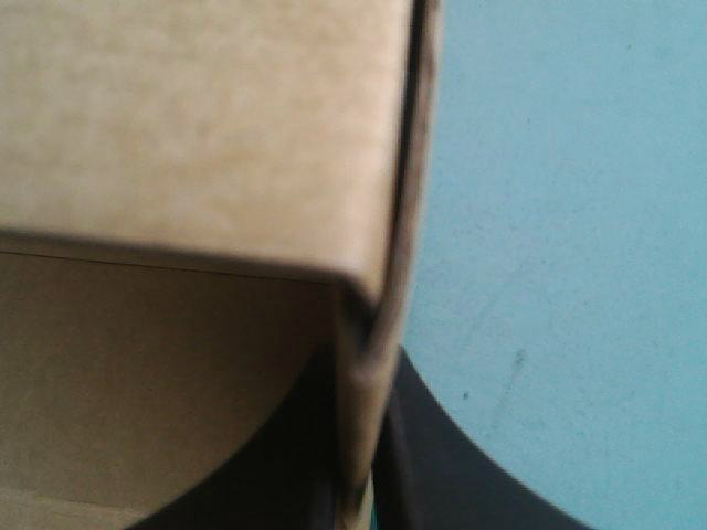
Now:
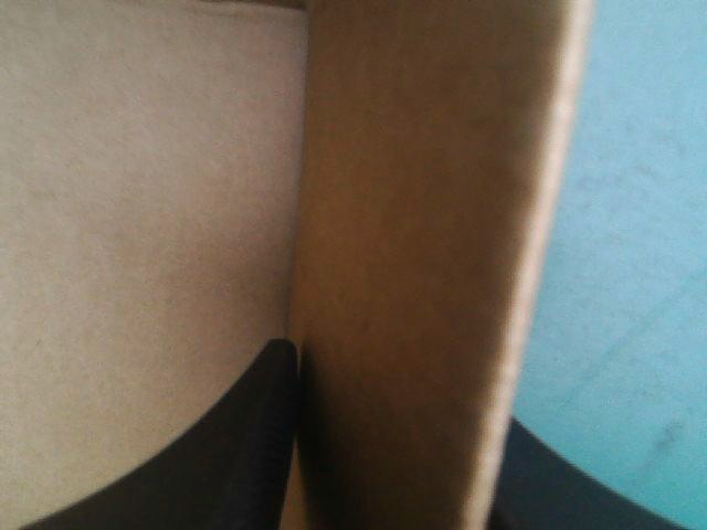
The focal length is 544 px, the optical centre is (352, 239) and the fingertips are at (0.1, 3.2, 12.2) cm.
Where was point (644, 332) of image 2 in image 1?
[495, 303]
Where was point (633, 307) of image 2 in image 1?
[487, 290]
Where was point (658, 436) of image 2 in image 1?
[515, 358]
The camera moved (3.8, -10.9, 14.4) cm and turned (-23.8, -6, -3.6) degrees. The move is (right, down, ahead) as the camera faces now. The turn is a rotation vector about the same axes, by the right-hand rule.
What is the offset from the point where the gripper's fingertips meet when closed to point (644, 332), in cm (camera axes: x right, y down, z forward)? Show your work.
Same point in image 1: (495, 303)
Lens distortion: small
Corrected for the turn = (495, 303) rotated by (23.8, 6, 3.6) degrees = (568, 82)
Disparity in y = 82 - 332 = -250 px
Pixels from centre = 82 - 239 = -157 px
Depth = (focal length · move down - pixels from centre · move ahead) / disparity = (544 · (-10.9) - (-157) · 14.4) / (-250) = (-5929.6 - (-2260.8)) / (-250) = -3668.8 / (-250) = 14.7 cm
Right of the camera = (x - centre x) · depth / focal length = (644 - 352) · 14.7 / 544 = 7.9 cm
Down from the camera = (y - centre y) · depth / focal length = (332 - 239) · 14.7 / 544 = 2.5 cm
From the fingertips = (right, down, depth) - fingertips = (7.9, 2.5, 14.7) - (0.1, 3.2, 12.2) = (7.8, -0.7, 2.5) cm
Between the fingers? no
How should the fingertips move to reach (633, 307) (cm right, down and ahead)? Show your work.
Same point in image 1: (487, 290)
Lens distortion: small
Corrected for the turn = (487, 290) rotated by (23.8, 6, 3.6) degrees = (562, 67)
Disparity in y = 67 - 307 = -240 px
Pixels from centre = 67 - 239 = -172 px
Depth = (focal length · move down - pixels from centre · move ahead) / disparity = (544 · (-10.9) - (-172) · 14.4) / (-240) = (-5929.6 - (-2476.8)) / (-240) = -3452.8 / (-240) = 14.4 cm
Right of the camera = (x - centre x) · depth / focal length = (633 - 352) · 14.4 / 544 = 7.4 cm
Down from the camera = (y - centre y) · depth / focal length = (307 - 239) · 14.4 / 544 = 1.8 cm
From the fingertips = (right, down, depth) - fingertips = (7.4, 1.8, 14.4) - (0.1, 3.2, 12.2) = (7.3, -1.4, 2.2) cm
Between the fingers? no
